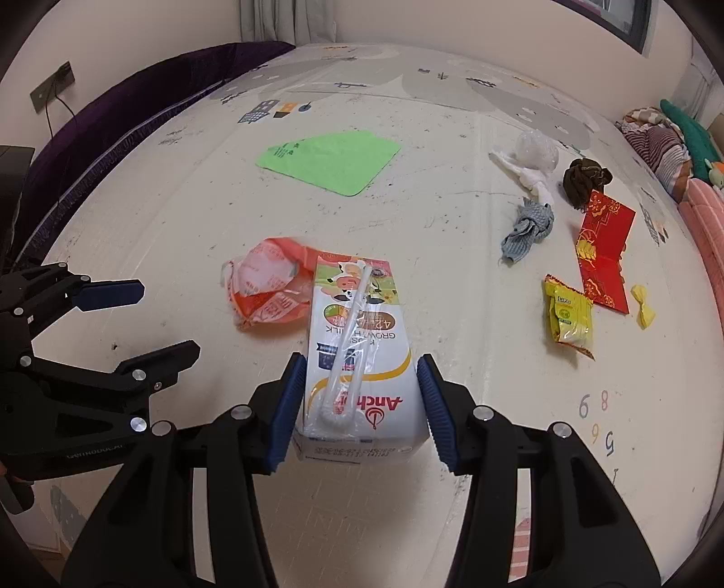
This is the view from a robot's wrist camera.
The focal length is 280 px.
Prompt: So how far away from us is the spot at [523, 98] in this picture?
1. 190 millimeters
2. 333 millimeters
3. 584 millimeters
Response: 3

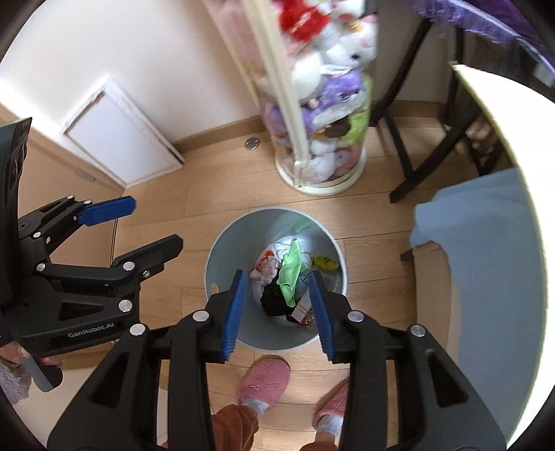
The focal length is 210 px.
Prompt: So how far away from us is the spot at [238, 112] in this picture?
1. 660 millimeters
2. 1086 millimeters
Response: 1

